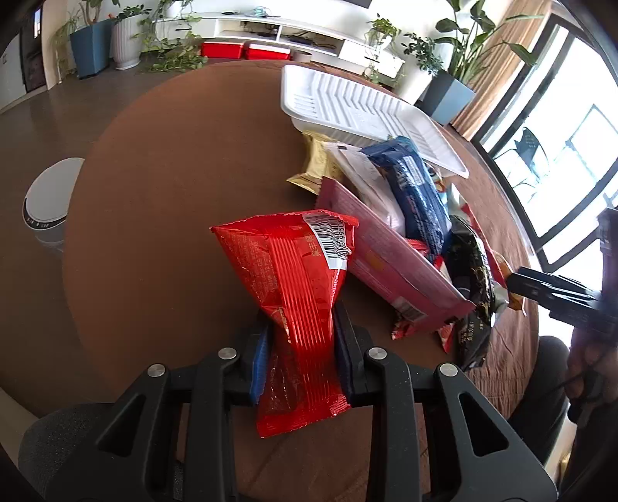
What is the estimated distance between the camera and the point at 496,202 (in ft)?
1.098

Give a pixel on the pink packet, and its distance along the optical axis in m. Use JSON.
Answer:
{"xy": [390, 255], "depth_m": 0.132}

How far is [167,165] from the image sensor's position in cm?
18.1

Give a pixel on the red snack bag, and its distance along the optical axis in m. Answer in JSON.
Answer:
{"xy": [297, 294], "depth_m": 0.094}

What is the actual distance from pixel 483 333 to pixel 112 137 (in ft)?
1.346

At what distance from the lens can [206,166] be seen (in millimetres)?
191

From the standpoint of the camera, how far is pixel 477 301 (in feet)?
0.510

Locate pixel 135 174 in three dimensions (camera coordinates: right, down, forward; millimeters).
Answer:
(-148, -66, 168)

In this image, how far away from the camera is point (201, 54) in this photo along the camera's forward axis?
1.335 m

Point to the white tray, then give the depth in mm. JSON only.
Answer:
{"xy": [359, 112], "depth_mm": 324}

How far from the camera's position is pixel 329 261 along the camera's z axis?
10.2 centimetres

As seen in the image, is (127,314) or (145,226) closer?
(127,314)

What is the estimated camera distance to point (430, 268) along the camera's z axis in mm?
120

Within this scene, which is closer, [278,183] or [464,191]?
[278,183]

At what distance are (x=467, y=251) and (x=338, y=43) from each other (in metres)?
2.043

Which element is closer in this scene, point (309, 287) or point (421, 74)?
point (309, 287)

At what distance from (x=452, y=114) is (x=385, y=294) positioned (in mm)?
2519

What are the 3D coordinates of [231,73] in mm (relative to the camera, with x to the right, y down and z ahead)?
(-118, -290, 307)

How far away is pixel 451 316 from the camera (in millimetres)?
124

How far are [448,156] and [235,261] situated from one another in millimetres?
364
